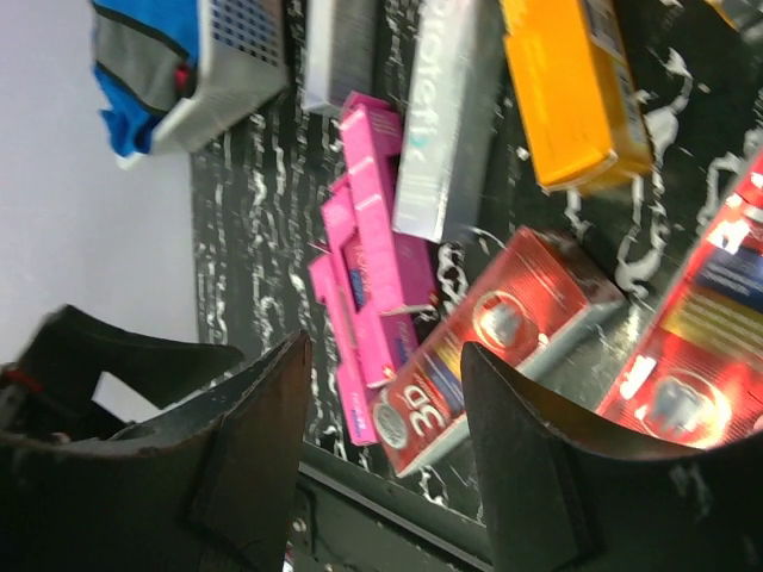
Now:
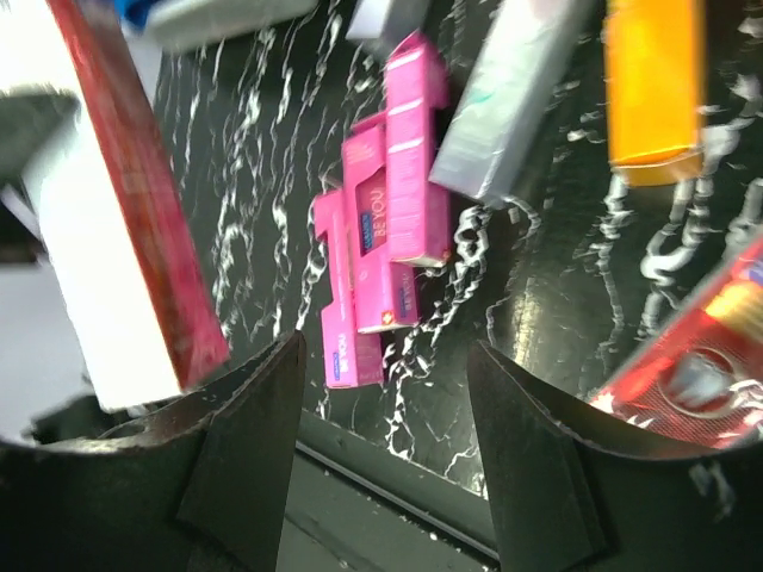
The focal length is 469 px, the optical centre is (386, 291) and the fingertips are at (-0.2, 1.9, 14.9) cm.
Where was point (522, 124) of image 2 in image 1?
[463, 156]
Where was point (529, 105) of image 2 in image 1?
[465, 136]
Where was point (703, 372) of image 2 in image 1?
[681, 398]
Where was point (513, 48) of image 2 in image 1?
[435, 84]
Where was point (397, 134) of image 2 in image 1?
[360, 191]
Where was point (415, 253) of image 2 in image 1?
[395, 305]
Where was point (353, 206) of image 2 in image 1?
[341, 267]
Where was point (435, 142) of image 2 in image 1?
[393, 192]
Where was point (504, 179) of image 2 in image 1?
[462, 213]
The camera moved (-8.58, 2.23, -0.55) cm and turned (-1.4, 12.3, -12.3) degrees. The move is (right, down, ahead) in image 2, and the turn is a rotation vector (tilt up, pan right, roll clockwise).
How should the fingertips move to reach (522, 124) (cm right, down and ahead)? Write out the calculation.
Same point in image 1: (463, 156)
Lens distortion: small
Corrected for the turn = (463, 156) rotated by (1.4, -12.3, 12.3) degrees = (390, 155)
Parallax in x = 390 - 522 = -132 px
Pixels from centre = 390 - 386 = 4 px
Depth = (focal length * move right - pixels from centre * move ahead) / parallax = (469 * (-8.58) - 4 * (-0.55)) / (-132) = (-4024.02 - (-2.2)) / (-132) = -4021.82 / (-132) = 30.5 cm
Right of the camera: about 9.0 cm
Down from the camera: about -10.9 cm
From the fingertips = (right, down, depth) - fingertips = (9.0, -10.9, 30.5) - (-0.2, 1.9, 14.9) = (9.2, -12.8, 15.6) cm
Between the fingers? no
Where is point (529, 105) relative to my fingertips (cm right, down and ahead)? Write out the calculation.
Same point in image 1: (465, 136)
Lens distortion: small
Corrected for the turn = (465, 136) rotated by (1.4, -12.3, 12.3) degrees = (397, 136)
Parallax in x = 397 - 529 = -132 px
Pixels from centre = 397 - 386 = 11 px
Depth = (focal length * move right - pixels from centre * move ahead) / parallax = (469 * (-8.58) - 11 * (-0.55)) / (-132) = (-4024.02 - (-6.05)) / (-132) = -4017.97 / (-132) = 30.4 cm
Right of the camera: about 9.4 cm
Down from the camera: about -12.2 cm
From the fingertips = (right, down, depth) - fingertips = (9.4, -12.2, 30.4) - (-0.2, 1.9, 14.9) = (9.6, -14.1, 15.5) cm
Between the fingers? no
